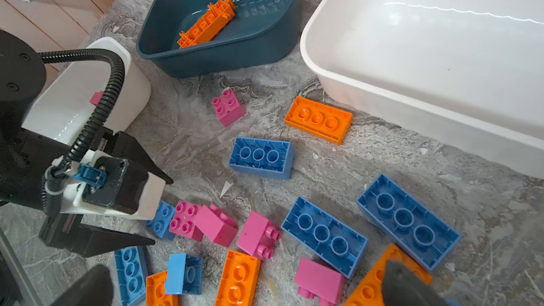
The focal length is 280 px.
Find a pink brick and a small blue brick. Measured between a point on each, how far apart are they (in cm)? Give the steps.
Pink brick: pixel (259, 236), depth: about 24.0 cm
Small blue brick: pixel (331, 240), depth: about 23.4 cm
Difference in the image plane: about 6.0 cm
Depth difference = 24.0 - 23.4 = 0.6 cm
Straight-line distance = sqrt(difference in the image plane^2 + depth difference^2) = sqrt(6.0^2 + 0.6^2) = 6.0 cm
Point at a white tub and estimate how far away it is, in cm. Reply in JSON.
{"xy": [497, 46], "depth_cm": 25.6}
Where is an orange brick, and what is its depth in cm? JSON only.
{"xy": [242, 265], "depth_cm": 25.3}
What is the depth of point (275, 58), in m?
0.359
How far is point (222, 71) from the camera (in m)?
0.398
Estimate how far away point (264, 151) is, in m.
0.289
